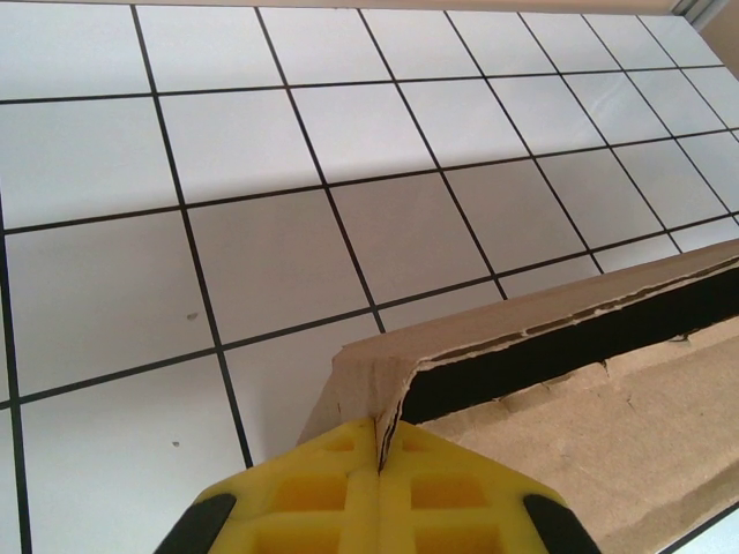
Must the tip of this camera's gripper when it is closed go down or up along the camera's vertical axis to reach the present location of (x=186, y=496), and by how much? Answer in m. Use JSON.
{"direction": "down", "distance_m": 0.074}

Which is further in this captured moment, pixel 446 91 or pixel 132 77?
pixel 446 91

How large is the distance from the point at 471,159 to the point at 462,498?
0.351 m

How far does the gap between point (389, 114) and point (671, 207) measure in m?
0.284

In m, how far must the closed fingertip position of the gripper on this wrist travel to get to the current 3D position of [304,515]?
0.035

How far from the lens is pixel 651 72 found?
53.5 centimetres

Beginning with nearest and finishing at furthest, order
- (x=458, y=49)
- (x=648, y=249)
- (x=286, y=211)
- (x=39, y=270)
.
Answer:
1. (x=39, y=270)
2. (x=286, y=211)
3. (x=648, y=249)
4. (x=458, y=49)

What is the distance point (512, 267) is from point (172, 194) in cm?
24.7

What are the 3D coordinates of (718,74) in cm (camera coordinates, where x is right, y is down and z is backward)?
(44.7, -26.1, -57.6)

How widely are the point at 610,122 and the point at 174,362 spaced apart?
1.527 ft

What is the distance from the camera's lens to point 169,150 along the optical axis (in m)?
0.312

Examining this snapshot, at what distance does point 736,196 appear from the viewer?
0.468 meters

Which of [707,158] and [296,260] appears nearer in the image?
[296,260]

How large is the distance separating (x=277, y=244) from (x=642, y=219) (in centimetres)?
33.0

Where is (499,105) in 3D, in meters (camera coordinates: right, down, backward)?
(0.125, -0.165, -0.430)

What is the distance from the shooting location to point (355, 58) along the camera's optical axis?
0.406m

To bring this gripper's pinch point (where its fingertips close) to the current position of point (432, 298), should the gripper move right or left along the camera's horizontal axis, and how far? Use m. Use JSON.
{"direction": "right", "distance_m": 0.044}

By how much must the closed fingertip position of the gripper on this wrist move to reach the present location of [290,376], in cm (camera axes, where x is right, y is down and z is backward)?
(-4.6, 2.3, -17.3)

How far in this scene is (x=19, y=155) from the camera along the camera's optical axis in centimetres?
28.2

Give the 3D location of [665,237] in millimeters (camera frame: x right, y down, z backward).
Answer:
(270, -38, -410)

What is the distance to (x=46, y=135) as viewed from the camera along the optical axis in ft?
0.962

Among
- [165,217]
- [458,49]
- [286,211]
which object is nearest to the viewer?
[165,217]

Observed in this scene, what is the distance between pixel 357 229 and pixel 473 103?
0.192 meters

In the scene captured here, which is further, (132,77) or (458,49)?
(458,49)

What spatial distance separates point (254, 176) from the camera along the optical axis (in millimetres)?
322

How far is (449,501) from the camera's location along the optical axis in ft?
0.240

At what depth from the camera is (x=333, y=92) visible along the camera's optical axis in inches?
14.91
